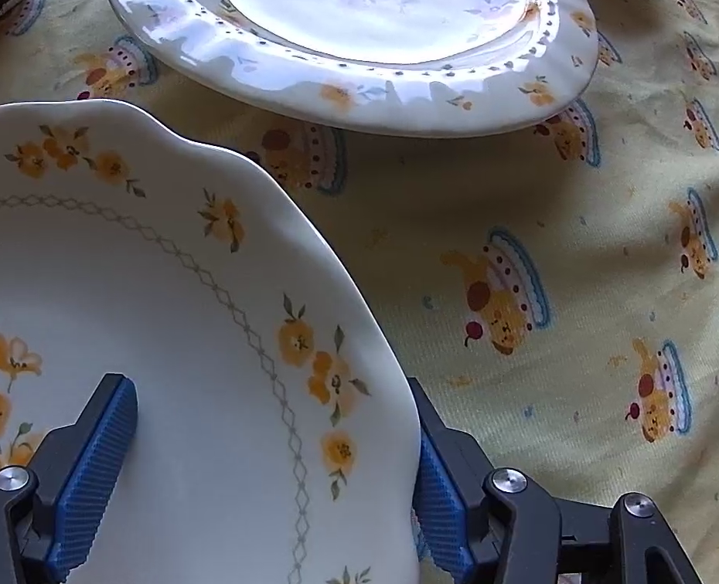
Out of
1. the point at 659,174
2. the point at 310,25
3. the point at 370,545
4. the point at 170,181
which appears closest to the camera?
the point at 370,545

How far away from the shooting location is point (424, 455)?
0.311ft

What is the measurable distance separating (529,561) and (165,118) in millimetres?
161

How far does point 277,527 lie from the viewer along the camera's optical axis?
10.6 cm

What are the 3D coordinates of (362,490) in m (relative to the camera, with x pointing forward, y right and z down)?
(0.099, 0.002, 0.043)

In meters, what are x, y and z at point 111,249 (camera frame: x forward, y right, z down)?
(0.121, -0.069, -0.012)

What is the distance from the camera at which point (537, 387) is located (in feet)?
0.480

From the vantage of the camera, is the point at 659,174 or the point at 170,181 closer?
the point at 170,181

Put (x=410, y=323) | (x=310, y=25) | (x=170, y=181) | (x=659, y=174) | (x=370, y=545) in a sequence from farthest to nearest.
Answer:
(x=659, y=174) > (x=310, y=25) > (x=410, y=323) > (x=170, y=181) > (x=370, y=545)

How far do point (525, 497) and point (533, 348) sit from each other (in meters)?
0.079

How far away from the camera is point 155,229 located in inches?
4.71

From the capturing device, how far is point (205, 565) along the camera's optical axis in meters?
0.105

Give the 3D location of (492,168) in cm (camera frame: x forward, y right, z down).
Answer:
(16.5, 5.0, -4.3)

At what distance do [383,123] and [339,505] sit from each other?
0.097 meters

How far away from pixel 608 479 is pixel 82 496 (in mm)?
158

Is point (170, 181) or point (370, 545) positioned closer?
point (370, 545)

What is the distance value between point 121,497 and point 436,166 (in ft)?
0.470

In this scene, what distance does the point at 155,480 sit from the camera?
112 mm

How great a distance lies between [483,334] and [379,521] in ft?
0.236

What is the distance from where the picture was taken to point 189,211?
0.382 feet

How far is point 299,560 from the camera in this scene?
0.101 metres

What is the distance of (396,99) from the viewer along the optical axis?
0.415 feet
